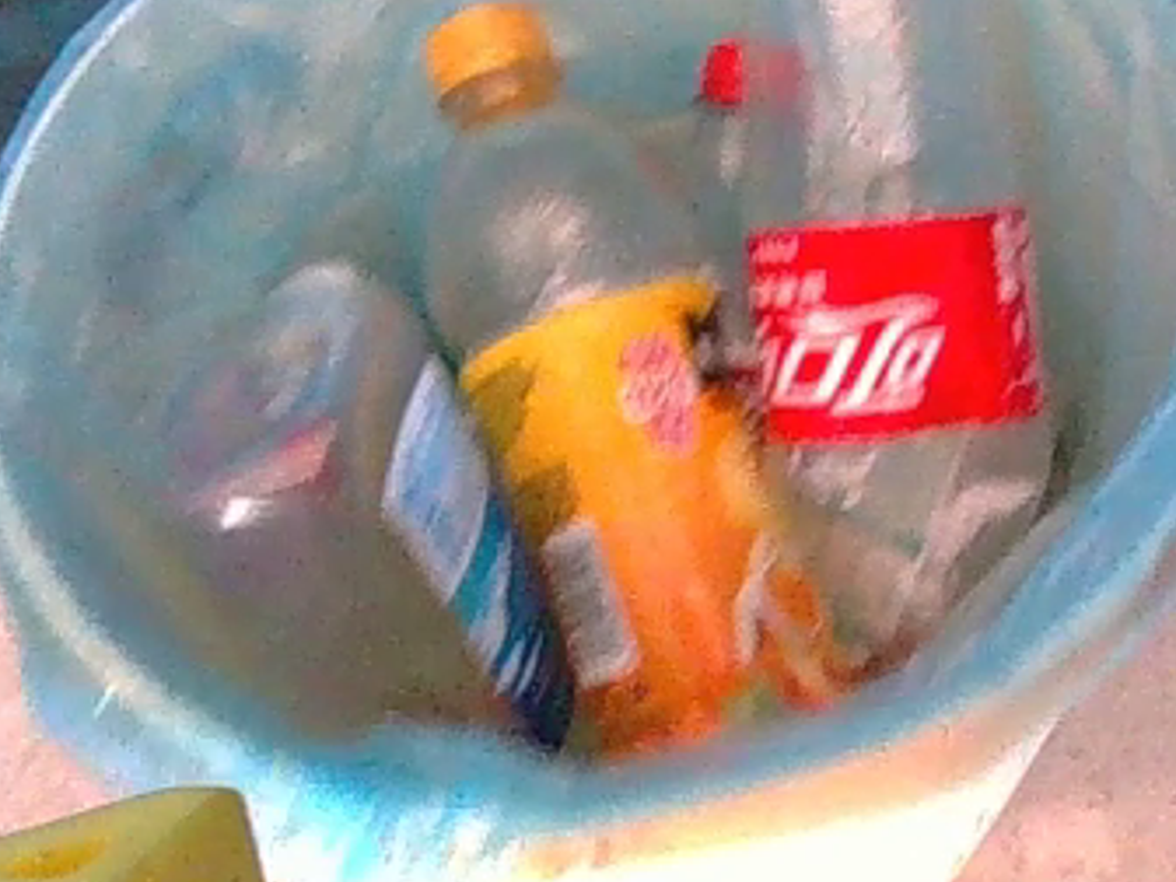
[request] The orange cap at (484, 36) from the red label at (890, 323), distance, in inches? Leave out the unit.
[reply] 4.8
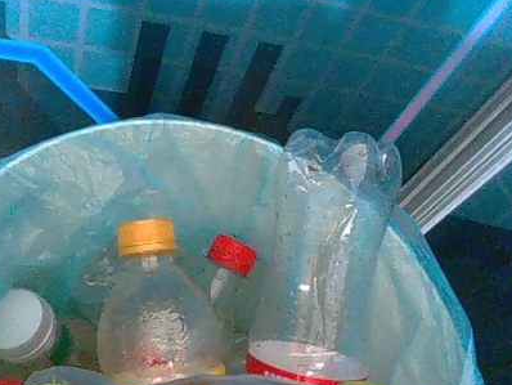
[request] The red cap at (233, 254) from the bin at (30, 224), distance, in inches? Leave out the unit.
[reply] 5.1
